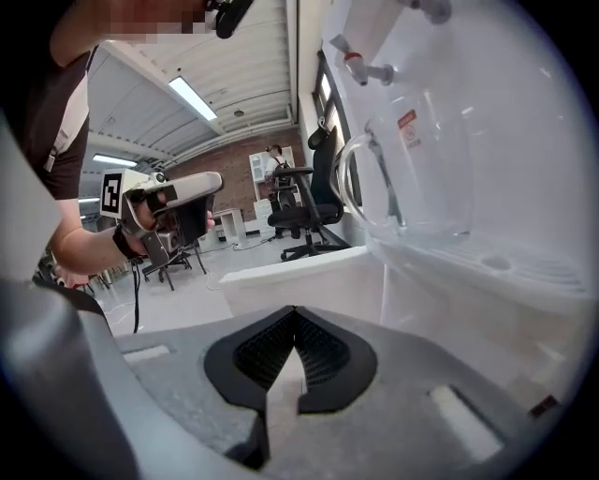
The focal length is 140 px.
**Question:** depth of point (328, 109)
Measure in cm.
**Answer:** 161

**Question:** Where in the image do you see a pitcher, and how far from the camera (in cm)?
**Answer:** (412, 158), 12 cm

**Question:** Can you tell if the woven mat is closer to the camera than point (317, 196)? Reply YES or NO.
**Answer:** Can't see any woven mat

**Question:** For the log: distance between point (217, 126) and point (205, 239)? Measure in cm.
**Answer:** 264

